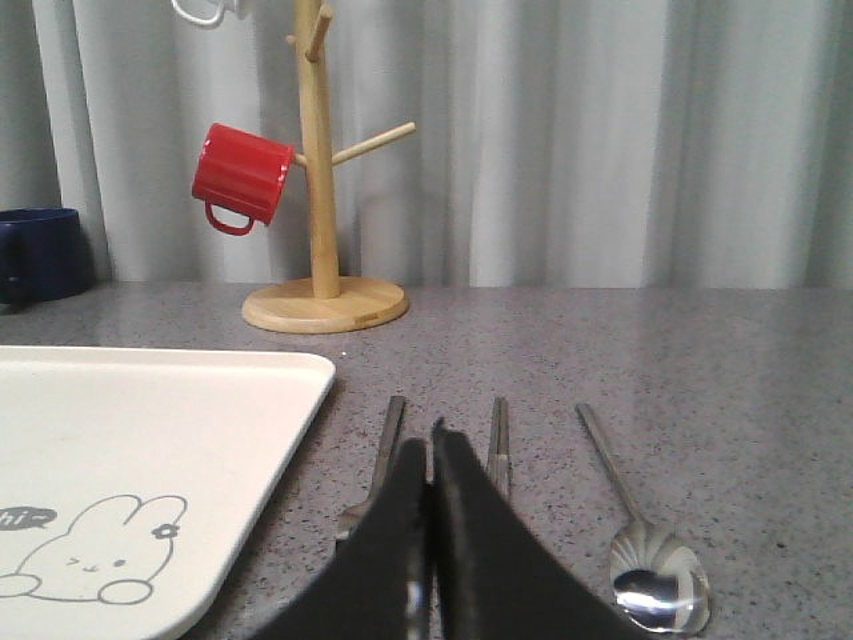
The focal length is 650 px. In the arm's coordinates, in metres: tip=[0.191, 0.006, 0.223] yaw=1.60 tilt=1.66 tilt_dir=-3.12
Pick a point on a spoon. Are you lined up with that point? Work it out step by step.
Spoon: at (659, 579)
Going straight down, the gripper lands: below the picture
Error right in the picture: about 0.084 m
Error up in the picture: about 0.114 m
Picture right, in the arm's axes = (cos(yaw), sin(yaw)) = (cos(1.60), sin(1.60)) = (-0.029, 1.000)
Picture up, in the arm's axes = (-sin(yaw), cos(yaw)) = (-1.000, -0.029)
Move = error right * picture right + error up * picture up = 0.084 * (-0.029, 1.000) + 0.114 * (-1.000, -0.029) = (-0.116, 0.081) m
New position = tip + move = (0.191, 0.006) + (-0.116, 0.081) = (0.075, 0.087) m
Length of the move = sqrt((-0.116)^2 + 0.081^2) = 0.141 m
Lined up (within 0.02 m)? 0.141 >= 0.02, so no
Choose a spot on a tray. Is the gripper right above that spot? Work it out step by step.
Tray: at (147, 456)
Going straight down, the gripper lands: below the picture
Error right in the picture: about -0.154 m
Error up in the picture: about 0.213 m
Picture right, in the arm's axes = (cos(yaw), sin(yaw)) = (cos(1.60), sin(1.60)) = (-0.029, 1.000)
Picture up, in the arm's axes = (-sin(yaw), cos(yaw)) = (-1.000, -0.029)
Move = error right * picture right + error up * picture up = -0.154 * (-0.029, 1.000) + 0.213 * (-1.000, -0.029) = (-0.209, -0.160) m
New position = tip + move = (0.191, 0.006) + (-0.209, -0.160) = (-0.018, -0.154) m
Length of the move = sqrt((-0.209)^2 + (-0.160)^2) = 0.263 m
Lined up (within 0.02 m)? 0.263 >= 0.02, so no
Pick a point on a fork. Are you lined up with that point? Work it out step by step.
Fork: at (392, 414)
Going straight down, the gripper lands: below the picture
Error right in the picture: about -0.026 m
Error up in the picture: about 0.264 m
Picture right, in the arm's axes = (cos(yaw), sin(yaw)) = (cos(1.60), sin(1.60)) = (-0.029, 1.000)
Picture up, in the arm's axes = (-sin(yaw), cos(yaw)) = (-1.000, -0.029)
Move = error right * picture right + error up * picture up = -0.026 * (-0.029, 1.000) + 0.264 * (-1.000, -0.029) = (-0.263, -0.034) m
New position = tip + move = (0.191, 0.006) + (-0.263, -0.034) = (-0.072, -0.028) m
Length of the move = sqrt((-0.263)^2 + (-0.034)^2) = 0.265 m
Lined up (within 0.02 m)? 0.265 >= 0.02, so no
